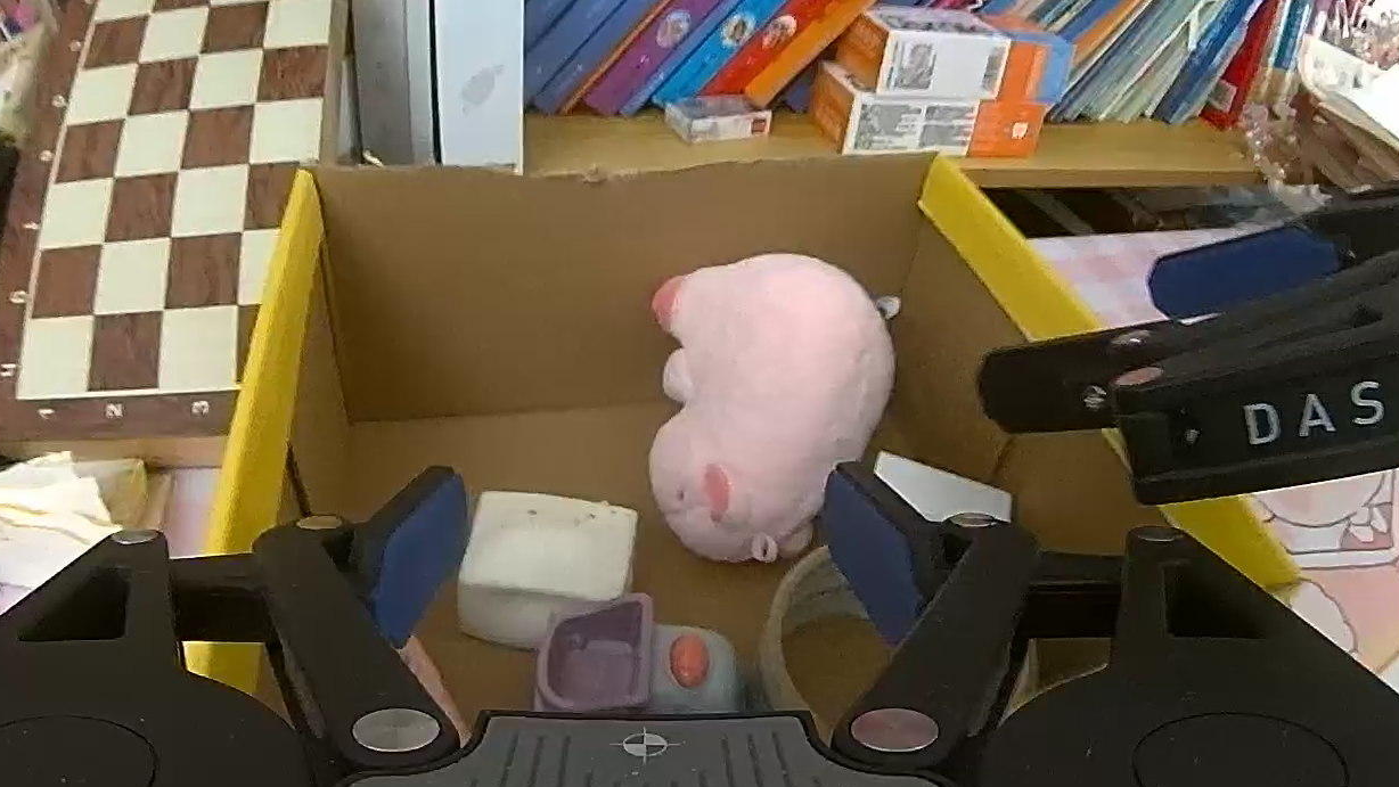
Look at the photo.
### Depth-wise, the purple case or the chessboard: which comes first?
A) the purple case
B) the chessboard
A

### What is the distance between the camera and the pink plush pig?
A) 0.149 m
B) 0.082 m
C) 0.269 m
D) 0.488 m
C

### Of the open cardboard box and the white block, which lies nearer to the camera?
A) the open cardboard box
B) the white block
A

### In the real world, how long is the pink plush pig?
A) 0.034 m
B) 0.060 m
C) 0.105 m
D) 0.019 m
C

